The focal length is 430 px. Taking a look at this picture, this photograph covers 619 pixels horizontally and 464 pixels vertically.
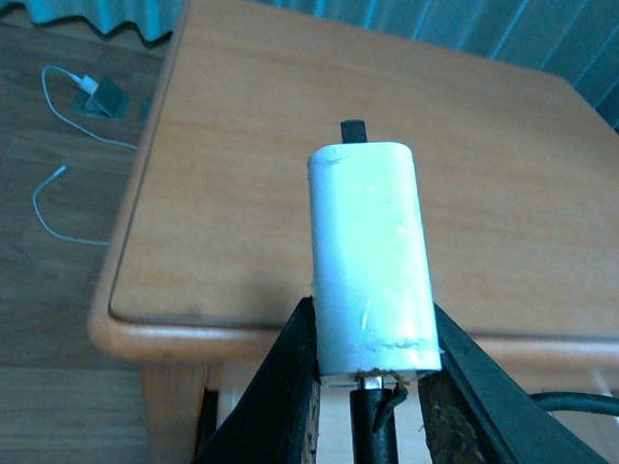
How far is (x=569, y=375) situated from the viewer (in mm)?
259

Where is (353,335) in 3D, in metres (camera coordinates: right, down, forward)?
(0.008, 0.018, 0.076)

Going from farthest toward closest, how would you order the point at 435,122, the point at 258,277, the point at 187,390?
the point at 435,122, the point at 187,390, the point at 258,277

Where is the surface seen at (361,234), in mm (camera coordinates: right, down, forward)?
(10, 1, 82)

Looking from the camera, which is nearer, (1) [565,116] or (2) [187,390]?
(2) [187,390]

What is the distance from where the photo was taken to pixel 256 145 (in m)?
0.285

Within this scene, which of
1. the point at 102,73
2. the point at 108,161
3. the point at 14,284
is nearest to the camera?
the point at 14,284

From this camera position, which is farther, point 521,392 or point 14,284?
point 14,284

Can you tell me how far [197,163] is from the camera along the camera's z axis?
25.9 cm

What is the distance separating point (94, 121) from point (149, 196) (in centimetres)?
92.7

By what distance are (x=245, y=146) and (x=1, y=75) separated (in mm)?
1088

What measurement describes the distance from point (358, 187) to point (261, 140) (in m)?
0.215

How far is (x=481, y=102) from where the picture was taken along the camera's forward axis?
431 mm

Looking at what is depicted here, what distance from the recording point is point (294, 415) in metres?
0.067

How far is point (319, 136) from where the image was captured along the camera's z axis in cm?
31.1

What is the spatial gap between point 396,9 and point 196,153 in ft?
3.773

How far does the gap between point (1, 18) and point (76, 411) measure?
1159mm

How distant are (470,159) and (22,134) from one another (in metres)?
0.972

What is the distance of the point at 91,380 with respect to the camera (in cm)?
65.0

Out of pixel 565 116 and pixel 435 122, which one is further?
pixel 565 116

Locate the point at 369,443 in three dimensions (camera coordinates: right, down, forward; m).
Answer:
(0.011, 0.040, 0.080)

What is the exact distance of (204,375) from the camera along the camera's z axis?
0.773 feet

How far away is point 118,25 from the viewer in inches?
50.17
